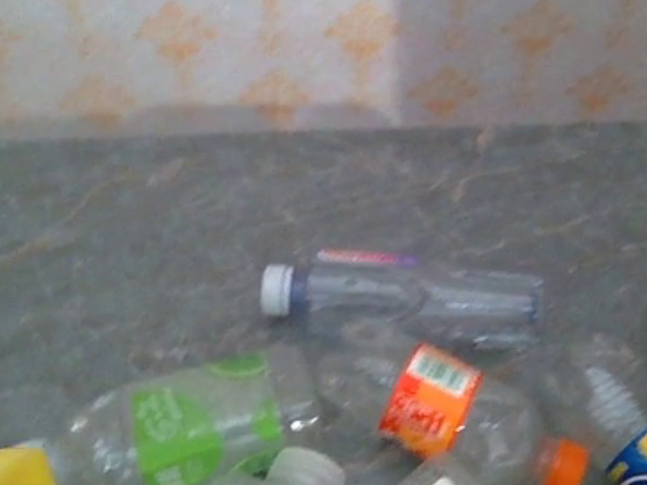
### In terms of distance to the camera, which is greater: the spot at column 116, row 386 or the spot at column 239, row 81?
spot at column 239, row 81

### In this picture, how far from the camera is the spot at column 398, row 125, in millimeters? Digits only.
618

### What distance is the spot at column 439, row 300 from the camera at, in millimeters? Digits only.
437

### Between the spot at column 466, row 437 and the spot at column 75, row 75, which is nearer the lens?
spot at column 466, row 437

